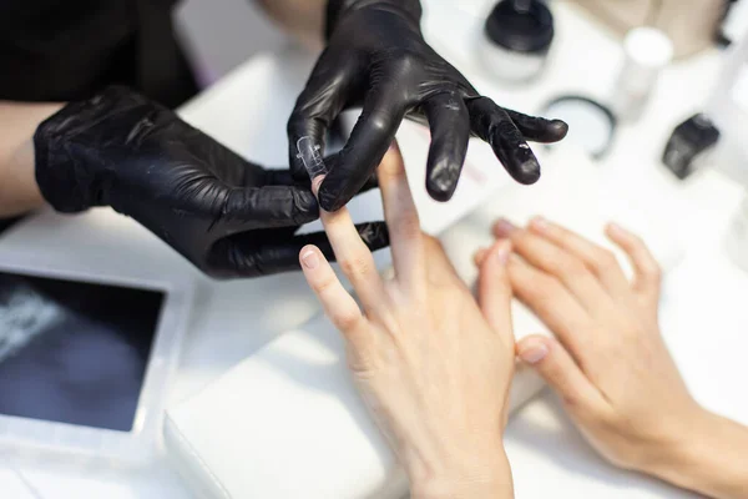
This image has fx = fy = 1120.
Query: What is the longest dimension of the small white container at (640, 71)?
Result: about 6 centimetres
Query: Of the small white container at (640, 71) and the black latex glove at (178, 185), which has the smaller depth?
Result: the black latex glove
